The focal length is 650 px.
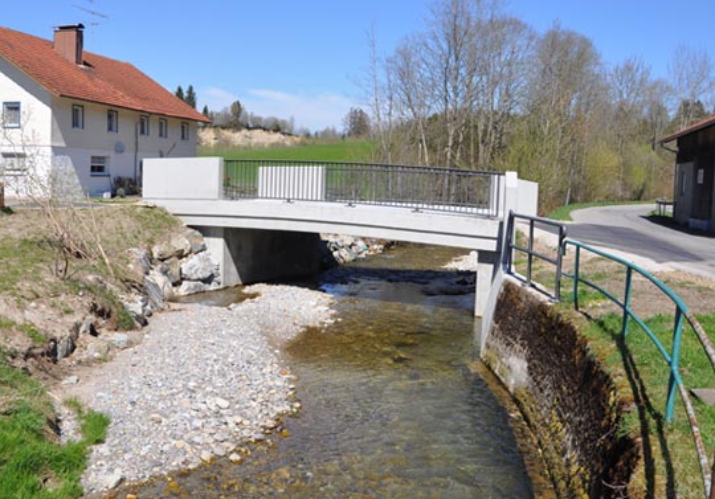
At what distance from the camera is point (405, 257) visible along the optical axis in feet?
94.2

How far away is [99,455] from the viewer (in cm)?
781

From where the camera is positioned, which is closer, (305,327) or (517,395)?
(517,395)

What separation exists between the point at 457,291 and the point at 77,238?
1133 centimetres

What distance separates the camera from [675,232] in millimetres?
24363

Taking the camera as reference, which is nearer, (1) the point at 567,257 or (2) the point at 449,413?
(2) the point at 449,413

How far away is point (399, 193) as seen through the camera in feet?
63.6

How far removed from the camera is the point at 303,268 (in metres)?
24.3

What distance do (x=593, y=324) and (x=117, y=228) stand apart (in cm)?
1463

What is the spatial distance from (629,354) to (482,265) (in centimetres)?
927

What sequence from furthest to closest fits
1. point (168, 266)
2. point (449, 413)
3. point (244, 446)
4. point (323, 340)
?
1. point (168, 266)
2. point (323, 340)
3. point (449, 413)
4. point (244, 446)

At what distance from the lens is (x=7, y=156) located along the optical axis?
30.0m

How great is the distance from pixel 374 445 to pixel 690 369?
162 inches

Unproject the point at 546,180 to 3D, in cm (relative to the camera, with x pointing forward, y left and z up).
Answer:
(3283, -946, 345)

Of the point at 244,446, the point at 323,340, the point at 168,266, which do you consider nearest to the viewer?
the point at 244,446

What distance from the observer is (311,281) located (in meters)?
22.7

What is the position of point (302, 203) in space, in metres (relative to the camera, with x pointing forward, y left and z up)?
(19.75, 1.66, 1.40)

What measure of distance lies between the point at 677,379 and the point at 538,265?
1101 centimetres

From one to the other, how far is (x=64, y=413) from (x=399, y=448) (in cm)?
449

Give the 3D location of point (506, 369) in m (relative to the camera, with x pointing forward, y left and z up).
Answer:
(11.76, -2.66, -2.15)

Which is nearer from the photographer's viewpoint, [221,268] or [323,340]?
[323,340]

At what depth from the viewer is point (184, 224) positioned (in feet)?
69.7

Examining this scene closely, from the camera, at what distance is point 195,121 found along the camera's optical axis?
42112mm
